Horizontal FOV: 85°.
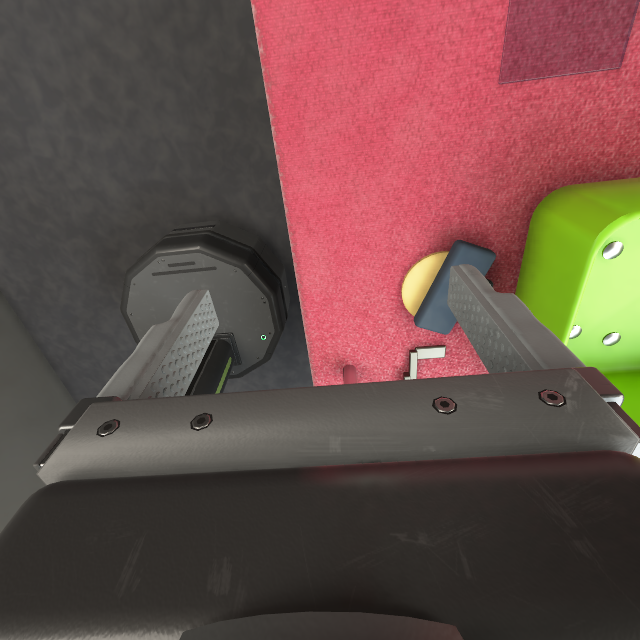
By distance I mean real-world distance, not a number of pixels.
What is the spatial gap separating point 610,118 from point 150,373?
1.539 feet

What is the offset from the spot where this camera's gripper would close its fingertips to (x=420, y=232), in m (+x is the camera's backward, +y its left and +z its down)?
(-0.245, -0.115, -0.092)

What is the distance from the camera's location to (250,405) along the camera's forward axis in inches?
2.97

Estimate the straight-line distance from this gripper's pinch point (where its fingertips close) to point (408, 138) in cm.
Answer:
27.6

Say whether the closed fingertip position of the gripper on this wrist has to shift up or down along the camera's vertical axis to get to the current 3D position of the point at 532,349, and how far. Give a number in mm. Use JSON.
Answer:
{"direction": "down", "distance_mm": 20}

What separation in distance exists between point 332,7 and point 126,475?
15.36 inches

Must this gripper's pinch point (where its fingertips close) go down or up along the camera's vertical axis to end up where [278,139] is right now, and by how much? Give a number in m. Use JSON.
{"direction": "up", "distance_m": 0.178}

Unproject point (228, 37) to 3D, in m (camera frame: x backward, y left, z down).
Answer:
(-0.928, 0.246, -0.760)

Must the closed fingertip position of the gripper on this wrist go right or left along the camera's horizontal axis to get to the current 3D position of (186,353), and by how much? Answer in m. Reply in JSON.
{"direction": "left", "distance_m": 0.056}

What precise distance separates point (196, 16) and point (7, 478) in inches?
67.15

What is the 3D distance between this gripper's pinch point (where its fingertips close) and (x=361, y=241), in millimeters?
270

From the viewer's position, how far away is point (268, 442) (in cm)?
6.6

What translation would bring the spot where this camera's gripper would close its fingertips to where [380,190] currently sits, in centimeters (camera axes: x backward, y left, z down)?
(-22.1, -6.3, -13.3)

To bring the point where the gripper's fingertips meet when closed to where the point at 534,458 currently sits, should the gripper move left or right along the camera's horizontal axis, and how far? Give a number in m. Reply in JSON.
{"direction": "right", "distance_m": 0.032}

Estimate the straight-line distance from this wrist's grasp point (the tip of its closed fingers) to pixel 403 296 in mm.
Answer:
303

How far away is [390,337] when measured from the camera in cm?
48.9

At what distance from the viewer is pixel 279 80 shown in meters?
0.333

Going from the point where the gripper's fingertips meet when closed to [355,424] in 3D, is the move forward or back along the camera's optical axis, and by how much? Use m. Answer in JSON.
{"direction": "back", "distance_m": 0.096}

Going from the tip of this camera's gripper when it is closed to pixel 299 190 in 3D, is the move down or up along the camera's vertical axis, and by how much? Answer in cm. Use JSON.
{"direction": "up", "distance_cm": 13.4}

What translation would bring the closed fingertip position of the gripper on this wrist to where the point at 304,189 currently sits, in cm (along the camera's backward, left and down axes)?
(-22.2, 2.1, -13.5)
